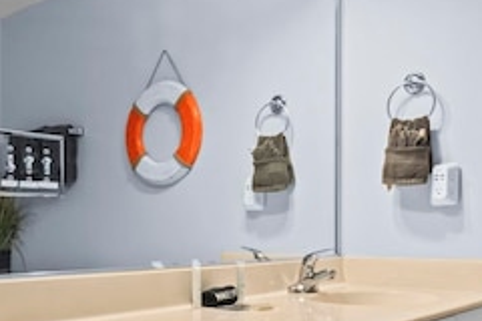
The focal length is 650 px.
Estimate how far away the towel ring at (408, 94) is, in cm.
226.9
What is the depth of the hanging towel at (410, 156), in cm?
222.7
